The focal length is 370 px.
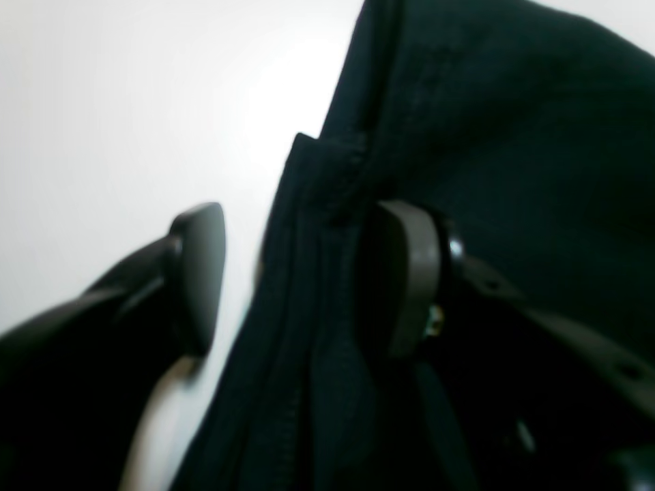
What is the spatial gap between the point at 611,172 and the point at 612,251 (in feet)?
0.093

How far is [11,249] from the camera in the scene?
0.111 metres

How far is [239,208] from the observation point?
0.121 meters

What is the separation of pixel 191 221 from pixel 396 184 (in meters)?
0.065

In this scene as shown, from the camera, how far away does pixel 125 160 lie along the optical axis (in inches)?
4.76

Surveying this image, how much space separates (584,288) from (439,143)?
66 millimetres

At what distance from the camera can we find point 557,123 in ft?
0.447

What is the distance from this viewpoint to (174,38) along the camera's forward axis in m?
0.130

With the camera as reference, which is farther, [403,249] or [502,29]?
[502,29]

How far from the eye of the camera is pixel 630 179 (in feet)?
0.444

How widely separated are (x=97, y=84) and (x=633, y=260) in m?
0.193

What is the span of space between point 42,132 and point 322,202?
9.8 centimetres

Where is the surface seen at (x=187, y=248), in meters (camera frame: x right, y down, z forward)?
(-0.033, 0.001, 0.084)

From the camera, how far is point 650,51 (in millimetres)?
158

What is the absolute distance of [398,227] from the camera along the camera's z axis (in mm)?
89

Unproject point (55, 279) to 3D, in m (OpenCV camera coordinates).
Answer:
(-0.086, 0.011, 0.111)

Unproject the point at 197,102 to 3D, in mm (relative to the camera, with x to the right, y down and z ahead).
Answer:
(-46, -50, 128)

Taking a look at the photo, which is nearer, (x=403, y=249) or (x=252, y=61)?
(x=403, y=249)

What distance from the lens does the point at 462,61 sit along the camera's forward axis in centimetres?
12.9

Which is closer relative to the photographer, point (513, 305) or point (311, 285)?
point (513, 305)

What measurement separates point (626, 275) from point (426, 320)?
88mm
